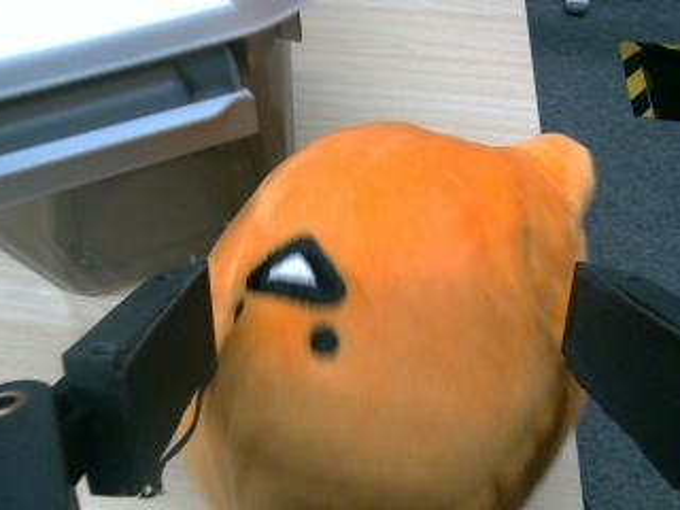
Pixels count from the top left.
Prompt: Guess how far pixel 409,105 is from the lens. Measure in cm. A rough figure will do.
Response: 29 cm.

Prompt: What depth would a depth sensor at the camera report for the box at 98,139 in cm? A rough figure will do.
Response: 12 cm.

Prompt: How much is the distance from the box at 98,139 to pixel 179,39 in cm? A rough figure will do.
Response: 3 cm.

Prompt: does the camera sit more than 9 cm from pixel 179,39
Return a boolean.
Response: True

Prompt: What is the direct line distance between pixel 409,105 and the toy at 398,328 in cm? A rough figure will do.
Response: 23 cm.

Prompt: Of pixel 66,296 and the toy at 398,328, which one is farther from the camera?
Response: Pixel 66,296.

